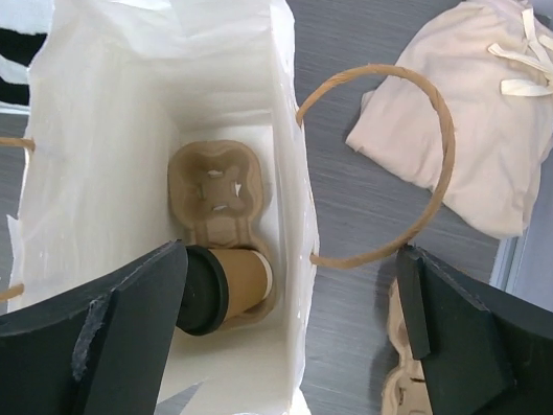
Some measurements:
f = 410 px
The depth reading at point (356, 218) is 51.6 centimeters.
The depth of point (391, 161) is 50.0 centimeters.
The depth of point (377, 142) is 49.7 centimeters.
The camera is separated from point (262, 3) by 24.3 centimeters.
